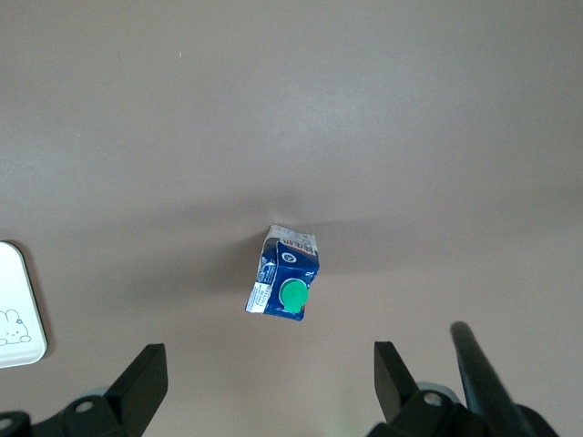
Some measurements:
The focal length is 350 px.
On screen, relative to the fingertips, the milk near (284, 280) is higher.
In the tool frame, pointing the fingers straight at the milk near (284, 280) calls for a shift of 0.003 metres to the right and 0.037 metres down.
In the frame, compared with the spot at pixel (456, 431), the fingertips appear higher.
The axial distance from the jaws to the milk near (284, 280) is 0.235 metres.
